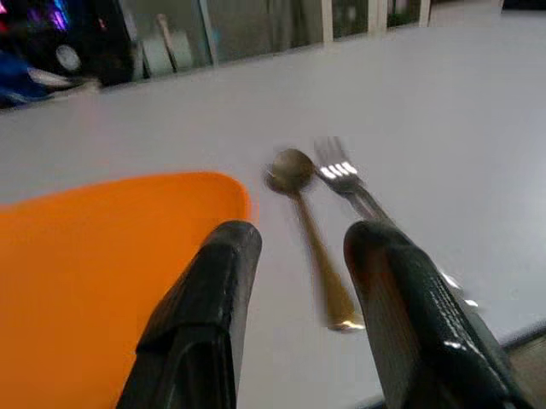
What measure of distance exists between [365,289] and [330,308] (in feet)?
0.272

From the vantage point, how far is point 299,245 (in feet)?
0.693

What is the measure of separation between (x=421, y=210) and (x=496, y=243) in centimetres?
4.8

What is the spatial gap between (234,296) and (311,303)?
11.1 centimetres

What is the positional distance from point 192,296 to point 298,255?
143 millimetres

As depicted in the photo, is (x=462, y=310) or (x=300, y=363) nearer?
(x=462, y=310)

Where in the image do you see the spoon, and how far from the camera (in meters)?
(310, 225), 0.227 meters

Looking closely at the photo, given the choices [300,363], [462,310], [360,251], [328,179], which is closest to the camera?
[462,310]

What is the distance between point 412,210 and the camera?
9.05 inches

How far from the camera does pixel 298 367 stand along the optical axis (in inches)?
5.67

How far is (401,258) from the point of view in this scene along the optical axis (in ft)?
0.238

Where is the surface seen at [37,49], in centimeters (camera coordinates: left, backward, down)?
(62.9, -91.6, -40.8)

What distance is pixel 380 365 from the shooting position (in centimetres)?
7.7

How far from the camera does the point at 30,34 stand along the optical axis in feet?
3.003

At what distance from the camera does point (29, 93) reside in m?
0.849

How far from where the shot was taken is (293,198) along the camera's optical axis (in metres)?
0.254

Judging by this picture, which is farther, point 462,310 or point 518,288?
point 518,288

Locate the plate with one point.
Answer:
(95, 256)

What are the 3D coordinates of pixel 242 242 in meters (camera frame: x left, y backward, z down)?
(0.008, -0.084, 0.009)
